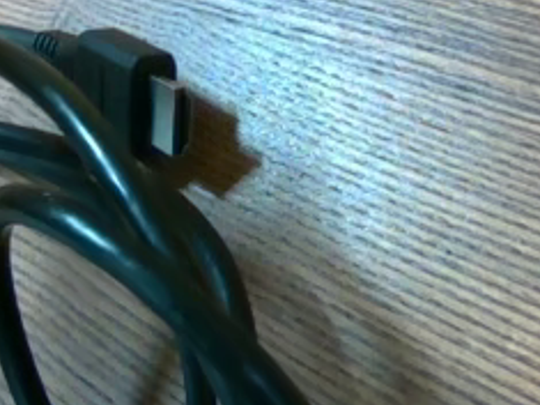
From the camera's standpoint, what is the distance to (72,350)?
0.518 ft

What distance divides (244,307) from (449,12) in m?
0.069

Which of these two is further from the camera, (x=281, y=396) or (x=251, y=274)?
(x=251, y=274)

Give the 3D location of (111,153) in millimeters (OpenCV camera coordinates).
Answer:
(-22, -7, 107)

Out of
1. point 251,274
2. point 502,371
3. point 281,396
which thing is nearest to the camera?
point 281,396

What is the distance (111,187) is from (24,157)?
50 millimetres

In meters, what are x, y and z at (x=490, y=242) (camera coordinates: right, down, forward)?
(0.038, 0.007, 0.125)

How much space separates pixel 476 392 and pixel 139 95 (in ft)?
0.278

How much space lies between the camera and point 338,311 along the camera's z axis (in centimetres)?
13.4

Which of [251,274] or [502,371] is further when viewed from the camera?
[251,274]

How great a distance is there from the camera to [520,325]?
0.118 meters

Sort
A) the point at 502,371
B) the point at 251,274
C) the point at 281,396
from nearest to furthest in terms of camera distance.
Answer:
the point at 281,396 < the point at 502,371 < the point at 251,274

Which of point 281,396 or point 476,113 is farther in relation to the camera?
point 476,113

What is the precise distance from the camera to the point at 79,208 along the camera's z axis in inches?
3.94

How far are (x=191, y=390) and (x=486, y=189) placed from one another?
0.061 meters

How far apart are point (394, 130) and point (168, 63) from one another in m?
0.049

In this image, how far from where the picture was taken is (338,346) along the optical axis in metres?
0.131

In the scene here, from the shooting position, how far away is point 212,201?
0.504 feet

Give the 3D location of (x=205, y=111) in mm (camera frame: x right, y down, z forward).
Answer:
(-13, -19, 161)

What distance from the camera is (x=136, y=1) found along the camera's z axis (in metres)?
0.180

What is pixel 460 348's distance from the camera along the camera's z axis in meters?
0.122

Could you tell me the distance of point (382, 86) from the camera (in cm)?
14.4

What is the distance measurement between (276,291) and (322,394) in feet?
0.071
